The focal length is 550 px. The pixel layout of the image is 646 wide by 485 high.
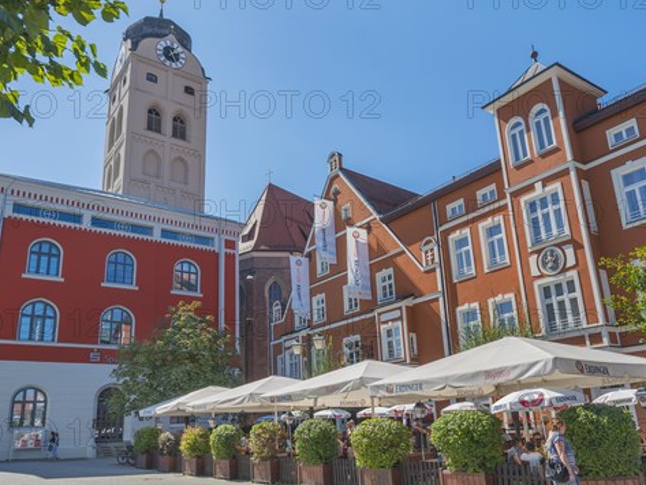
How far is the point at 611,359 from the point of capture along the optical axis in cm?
1016

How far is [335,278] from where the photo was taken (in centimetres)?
3318

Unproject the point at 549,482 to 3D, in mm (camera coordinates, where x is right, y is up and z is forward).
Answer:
(3852, -4087, 9292)

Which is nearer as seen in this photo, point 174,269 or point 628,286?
point 628,286

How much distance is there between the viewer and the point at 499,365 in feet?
32.1

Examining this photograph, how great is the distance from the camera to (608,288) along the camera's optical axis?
20.3 metres

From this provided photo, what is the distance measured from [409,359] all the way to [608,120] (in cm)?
1374

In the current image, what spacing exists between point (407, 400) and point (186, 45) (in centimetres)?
5060

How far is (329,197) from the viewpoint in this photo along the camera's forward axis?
35174 mm

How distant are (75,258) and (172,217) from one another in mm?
6862

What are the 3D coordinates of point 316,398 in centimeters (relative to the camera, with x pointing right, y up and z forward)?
(-18, -411, 1451)

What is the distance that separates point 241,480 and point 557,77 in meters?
19.3

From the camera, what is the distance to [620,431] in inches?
344

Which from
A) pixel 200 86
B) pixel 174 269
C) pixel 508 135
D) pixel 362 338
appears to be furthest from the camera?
pixel 200 86

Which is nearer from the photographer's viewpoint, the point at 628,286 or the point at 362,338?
the point at 628,286

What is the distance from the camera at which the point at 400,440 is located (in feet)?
38.9

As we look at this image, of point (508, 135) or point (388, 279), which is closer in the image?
point (508, 135)

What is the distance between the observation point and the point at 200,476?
1808 cm

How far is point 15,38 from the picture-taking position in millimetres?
4249

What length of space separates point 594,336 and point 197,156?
4056 centimetres

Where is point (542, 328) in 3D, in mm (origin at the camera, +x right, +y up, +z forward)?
(8566, -3358, 21406)

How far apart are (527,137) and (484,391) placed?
14724 millimetres

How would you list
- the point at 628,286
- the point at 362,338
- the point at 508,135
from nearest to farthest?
1. the point at 628,286
2. the point at 508,135
3. the point at 362,338
